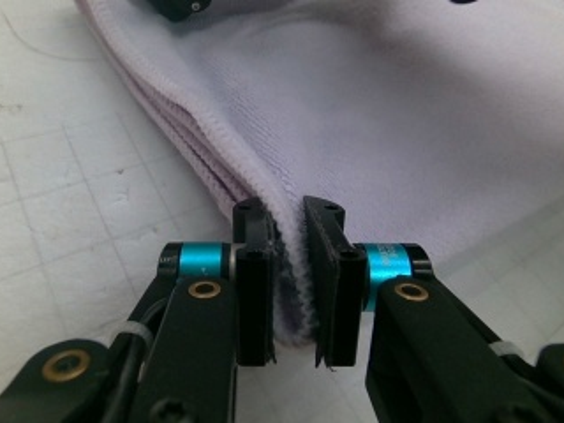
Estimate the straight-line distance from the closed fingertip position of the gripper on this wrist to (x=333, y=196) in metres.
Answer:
0.02

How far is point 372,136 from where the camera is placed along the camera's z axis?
0.16 meters

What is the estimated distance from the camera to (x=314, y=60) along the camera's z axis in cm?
17.5

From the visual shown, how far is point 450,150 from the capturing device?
173 millimetres

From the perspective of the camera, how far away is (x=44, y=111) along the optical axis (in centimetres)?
12.6

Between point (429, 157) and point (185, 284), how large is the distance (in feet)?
0.43

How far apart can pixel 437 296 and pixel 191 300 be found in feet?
0.14

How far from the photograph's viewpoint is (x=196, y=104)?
11.0 centimetres

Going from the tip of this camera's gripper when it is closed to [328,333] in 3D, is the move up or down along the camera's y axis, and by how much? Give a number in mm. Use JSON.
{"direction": "down", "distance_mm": 19}

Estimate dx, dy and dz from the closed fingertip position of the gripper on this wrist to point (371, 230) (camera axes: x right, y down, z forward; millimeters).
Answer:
(28, 0, 12)

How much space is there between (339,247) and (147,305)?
0.04 metres

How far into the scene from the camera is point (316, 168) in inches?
5.17

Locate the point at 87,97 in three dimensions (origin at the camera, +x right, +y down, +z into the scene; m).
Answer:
(-0.072, -0.042, 0.135)

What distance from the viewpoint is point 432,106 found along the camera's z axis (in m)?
0.19

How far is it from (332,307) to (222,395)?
35 mm

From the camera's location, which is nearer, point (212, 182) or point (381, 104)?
point (212, 182)

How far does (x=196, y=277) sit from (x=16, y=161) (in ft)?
0.28

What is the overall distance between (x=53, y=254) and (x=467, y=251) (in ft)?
0.45

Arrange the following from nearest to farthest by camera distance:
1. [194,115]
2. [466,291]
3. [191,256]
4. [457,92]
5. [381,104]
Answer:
[191,256] < [194,115] < [466,291] < [381,104] < [457,92]

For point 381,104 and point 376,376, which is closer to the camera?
point 376,376

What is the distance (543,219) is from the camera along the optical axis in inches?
6.86

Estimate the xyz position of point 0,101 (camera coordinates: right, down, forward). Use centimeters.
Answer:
(-9.7, -3.8, 12.3)

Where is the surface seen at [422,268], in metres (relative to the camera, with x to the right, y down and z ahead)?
(0.029, 0.012, 0.081)

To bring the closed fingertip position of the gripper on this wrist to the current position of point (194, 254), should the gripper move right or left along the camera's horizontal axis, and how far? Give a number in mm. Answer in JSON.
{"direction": "left", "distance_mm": 19}

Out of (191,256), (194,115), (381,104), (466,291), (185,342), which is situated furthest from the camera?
(381,104)

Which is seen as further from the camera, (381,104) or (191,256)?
(381,104)

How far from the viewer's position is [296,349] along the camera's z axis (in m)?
0.10
